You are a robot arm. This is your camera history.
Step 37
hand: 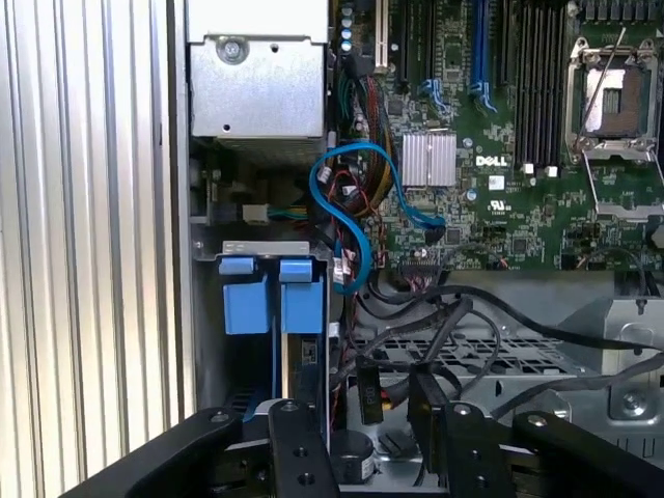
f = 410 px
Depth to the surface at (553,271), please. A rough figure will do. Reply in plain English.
Estimated at 0.36 meters.
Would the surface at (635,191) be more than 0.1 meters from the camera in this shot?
Yes.
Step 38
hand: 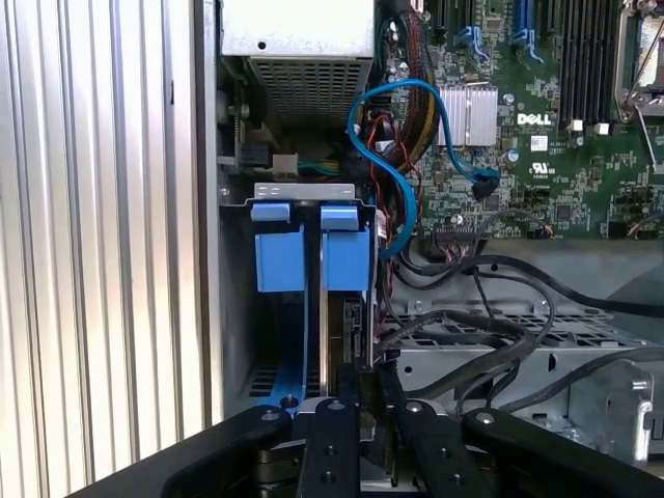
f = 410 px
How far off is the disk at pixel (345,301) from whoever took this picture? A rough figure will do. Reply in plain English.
Its depth is about 0.19 meters.
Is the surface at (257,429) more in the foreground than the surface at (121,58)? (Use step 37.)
Yes.
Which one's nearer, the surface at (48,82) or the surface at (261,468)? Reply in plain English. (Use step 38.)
the surface at (261,468)
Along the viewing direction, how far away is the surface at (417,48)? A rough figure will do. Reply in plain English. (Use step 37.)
Looks like 0.33 meters.
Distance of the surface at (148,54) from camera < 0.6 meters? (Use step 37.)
Yes.
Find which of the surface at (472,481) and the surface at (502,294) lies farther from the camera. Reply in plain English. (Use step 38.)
The surface at (502,294) is deeper.
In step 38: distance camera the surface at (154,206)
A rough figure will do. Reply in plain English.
Roughly 0.32 meters from the viewpoint.
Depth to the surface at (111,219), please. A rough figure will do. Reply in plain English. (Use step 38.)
Somewhere near 0.32 meters.
